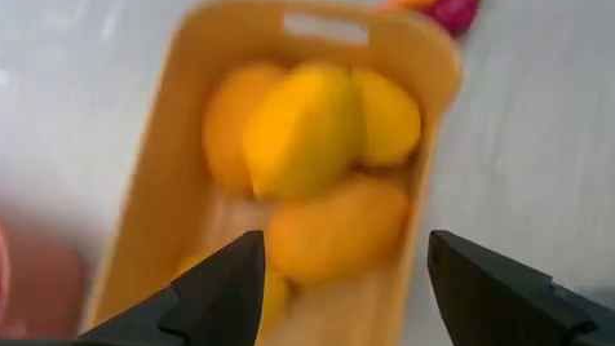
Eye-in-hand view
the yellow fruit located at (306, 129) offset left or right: 1.1cm left.
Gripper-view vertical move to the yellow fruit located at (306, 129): Up.
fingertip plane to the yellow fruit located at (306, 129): 8.6cm.
